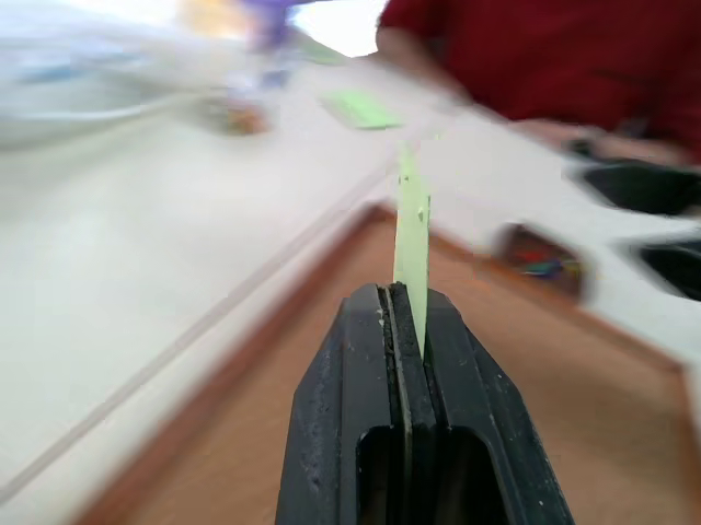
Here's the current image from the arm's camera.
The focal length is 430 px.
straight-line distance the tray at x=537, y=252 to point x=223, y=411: 0.312 metres
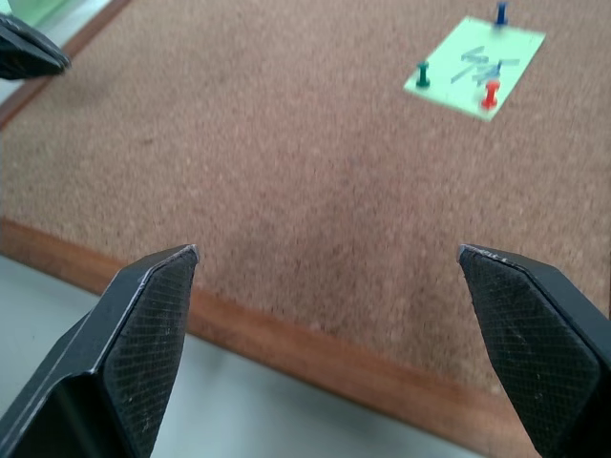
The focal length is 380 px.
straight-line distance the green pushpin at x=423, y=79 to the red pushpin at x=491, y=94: 0.037 metres
